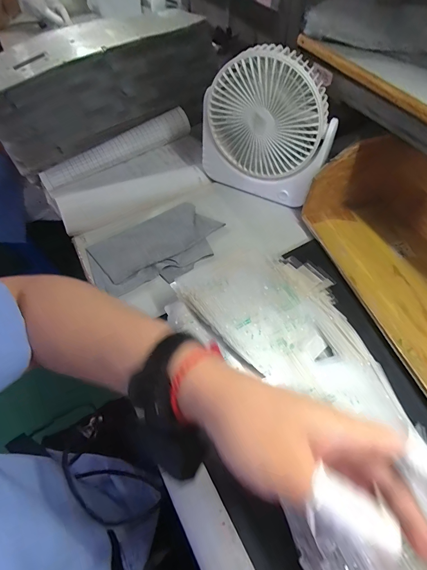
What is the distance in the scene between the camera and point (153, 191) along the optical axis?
53.8cm

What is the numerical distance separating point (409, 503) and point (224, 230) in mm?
387

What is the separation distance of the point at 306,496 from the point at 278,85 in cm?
43.3

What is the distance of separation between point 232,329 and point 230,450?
169 millimetres

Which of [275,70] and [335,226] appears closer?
[275,70]

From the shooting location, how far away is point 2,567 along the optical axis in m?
0.226

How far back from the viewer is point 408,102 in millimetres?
329

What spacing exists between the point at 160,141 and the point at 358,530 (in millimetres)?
643

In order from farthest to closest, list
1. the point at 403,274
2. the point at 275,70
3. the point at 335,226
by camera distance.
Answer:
the point at 335,226 → the point at 403,274 → the point at 275,70

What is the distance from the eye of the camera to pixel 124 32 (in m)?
0.553

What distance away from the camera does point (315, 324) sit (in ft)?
1.165

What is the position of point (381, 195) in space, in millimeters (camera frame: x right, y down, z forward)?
(263, -140, 500)

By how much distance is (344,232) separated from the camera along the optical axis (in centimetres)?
48.0

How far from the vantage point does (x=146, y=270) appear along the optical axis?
45.5cm

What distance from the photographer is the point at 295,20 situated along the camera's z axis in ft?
1.387

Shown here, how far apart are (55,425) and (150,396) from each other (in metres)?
0.469

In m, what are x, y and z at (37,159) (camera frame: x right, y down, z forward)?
(-0.311, -0.222, 0.565)

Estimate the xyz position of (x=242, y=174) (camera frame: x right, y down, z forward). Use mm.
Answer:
(48, -183, 529)

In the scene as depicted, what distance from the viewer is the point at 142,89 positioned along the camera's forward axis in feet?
1.955

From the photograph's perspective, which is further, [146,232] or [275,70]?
[146,232]

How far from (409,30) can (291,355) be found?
383mm

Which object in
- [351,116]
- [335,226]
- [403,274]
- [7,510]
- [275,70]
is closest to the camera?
[7,510]

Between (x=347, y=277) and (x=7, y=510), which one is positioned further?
(x=347, y=277)
